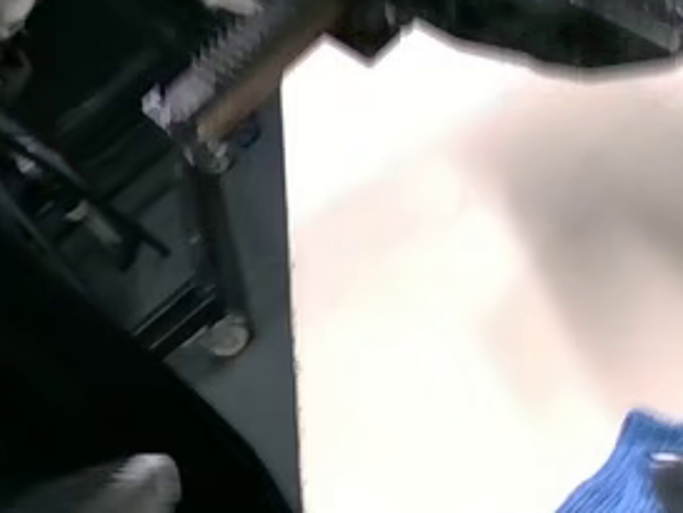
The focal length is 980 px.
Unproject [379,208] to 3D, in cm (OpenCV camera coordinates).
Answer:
(1.3, -1.5, 34.6)

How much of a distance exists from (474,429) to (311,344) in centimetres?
8.5

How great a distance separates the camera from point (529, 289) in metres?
0.268

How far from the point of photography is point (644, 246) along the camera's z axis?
0.250 meters

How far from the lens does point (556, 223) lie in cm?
27.8

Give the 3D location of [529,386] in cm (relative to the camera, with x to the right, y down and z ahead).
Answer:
(4.7, 3.3, 24.4)

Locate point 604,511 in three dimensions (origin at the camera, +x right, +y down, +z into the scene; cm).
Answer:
(5.1, 5.0, 18.5)

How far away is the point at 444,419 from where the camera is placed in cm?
25.5

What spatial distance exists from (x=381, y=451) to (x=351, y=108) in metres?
0.184

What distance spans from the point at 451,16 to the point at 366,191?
185mm

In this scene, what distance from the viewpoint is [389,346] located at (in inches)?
11.45

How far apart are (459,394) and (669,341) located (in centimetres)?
5.8

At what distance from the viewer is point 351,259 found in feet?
1.102

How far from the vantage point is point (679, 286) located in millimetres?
234

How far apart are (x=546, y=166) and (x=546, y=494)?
116 millimetres

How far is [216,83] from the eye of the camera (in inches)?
7.90

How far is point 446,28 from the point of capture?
179 millimetres

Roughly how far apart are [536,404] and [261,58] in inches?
4.13
